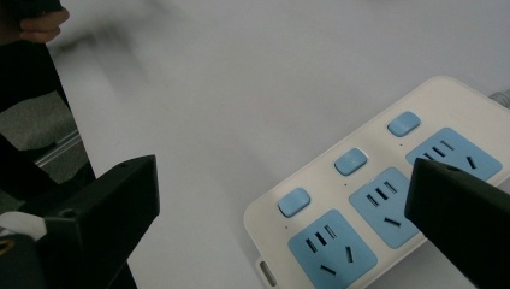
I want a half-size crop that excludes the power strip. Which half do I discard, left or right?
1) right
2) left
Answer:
1
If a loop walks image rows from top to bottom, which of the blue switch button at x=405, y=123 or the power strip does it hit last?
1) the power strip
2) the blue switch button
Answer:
1
